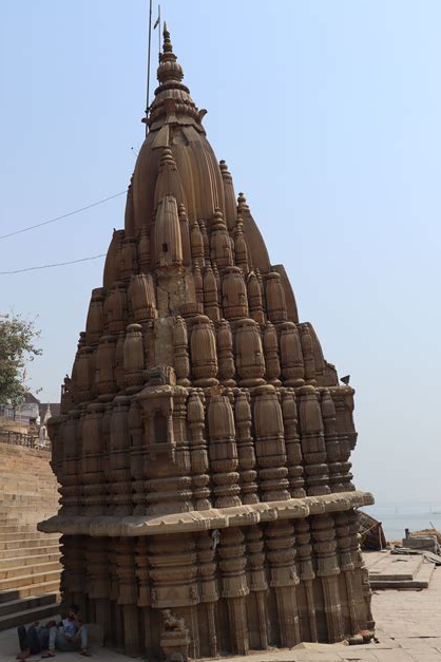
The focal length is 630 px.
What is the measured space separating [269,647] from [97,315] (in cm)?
653

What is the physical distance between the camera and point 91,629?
9945 millimetres

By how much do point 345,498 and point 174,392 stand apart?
3.54 meters

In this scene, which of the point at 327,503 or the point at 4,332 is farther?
the point at 4,332

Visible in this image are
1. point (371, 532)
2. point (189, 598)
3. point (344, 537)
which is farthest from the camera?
point (371, 532)

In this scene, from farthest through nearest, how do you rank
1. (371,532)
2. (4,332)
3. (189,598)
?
(4,332) > (371,532) > (189,598)

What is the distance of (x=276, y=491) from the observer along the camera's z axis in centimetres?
1022

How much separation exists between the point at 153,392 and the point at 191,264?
303 cm

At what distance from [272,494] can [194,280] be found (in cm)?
398

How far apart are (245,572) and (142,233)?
21.2ft

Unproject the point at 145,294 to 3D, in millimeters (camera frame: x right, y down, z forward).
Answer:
(-1313, -644, 11043)

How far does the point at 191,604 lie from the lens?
914 centimetres

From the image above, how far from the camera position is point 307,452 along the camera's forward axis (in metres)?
10.9

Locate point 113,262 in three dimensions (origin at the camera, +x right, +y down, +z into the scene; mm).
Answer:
(-2167, -1390, 12831)

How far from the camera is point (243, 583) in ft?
31.3

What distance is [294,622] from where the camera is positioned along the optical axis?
9.82 meters

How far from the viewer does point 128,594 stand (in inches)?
381

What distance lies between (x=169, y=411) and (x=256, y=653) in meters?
3.76

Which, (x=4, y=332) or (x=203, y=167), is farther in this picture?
(x=4, y=332)

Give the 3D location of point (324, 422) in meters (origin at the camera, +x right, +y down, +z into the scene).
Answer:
(1.86, 1.64, 11.40)

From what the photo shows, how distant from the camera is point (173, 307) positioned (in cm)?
1125

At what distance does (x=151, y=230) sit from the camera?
12.4 metres

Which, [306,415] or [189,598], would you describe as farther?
[306,415]
